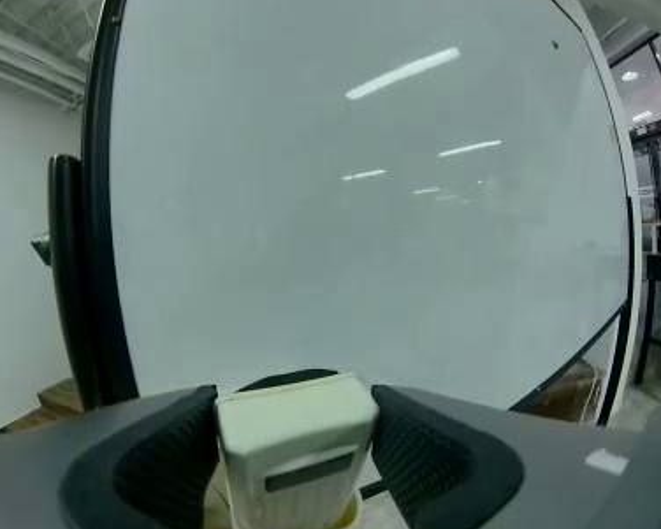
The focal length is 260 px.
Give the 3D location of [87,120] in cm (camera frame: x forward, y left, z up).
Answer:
(12.2, 16.3, 10.0)

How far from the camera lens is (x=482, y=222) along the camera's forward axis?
10.42 inches

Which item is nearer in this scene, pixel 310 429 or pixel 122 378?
pixel 310 429

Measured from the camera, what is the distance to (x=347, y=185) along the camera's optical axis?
0.20 meters

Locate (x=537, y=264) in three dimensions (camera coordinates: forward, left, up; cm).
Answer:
(31.7, -27.8, -0.1)

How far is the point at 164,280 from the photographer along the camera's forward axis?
15.3 centimetres

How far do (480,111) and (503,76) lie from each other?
0.11m

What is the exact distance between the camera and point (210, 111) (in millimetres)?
157

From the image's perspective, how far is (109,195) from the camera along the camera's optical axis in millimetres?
135

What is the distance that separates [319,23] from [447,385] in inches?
14.45

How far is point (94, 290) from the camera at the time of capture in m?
0.13

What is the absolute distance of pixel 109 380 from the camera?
0.14 m

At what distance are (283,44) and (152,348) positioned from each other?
252 mm

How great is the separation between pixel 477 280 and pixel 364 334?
141 millimetres

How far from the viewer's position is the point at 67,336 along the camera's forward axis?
0.388 feet

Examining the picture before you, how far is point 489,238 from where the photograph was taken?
0.887 ft

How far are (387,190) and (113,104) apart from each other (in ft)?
0.72

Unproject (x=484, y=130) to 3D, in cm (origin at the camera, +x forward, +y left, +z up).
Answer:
(26.6, -17.7, 14.9)

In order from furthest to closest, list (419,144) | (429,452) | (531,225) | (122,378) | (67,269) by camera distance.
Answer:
(531,225)
(419,144)
(122,378)
(67,269)
(429,452)

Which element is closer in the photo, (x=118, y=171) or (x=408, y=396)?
(x=408, y=396)

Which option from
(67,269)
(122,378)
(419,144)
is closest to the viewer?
(67,269)

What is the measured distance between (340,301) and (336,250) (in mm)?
39

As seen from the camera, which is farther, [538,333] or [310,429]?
[538,333]
